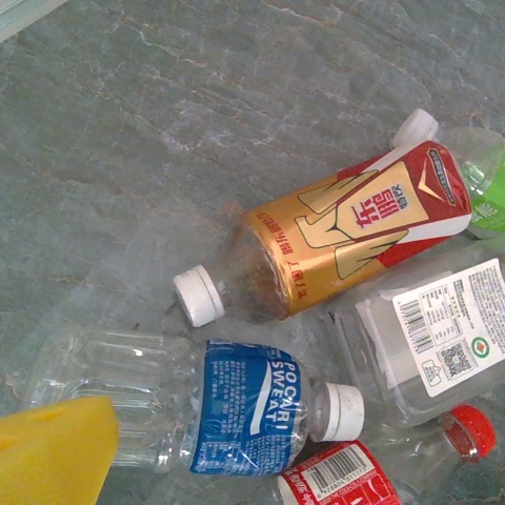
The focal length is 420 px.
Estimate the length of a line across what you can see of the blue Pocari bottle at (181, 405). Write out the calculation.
Actual span ≈ 17.1 cm
Edges: (26, 389), (362, 424)
Span in pixels = √((362 − 26)² + (424 − 389)²) = 338 px
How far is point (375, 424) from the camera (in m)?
0.27
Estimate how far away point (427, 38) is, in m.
0.36
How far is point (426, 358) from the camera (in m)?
0.24
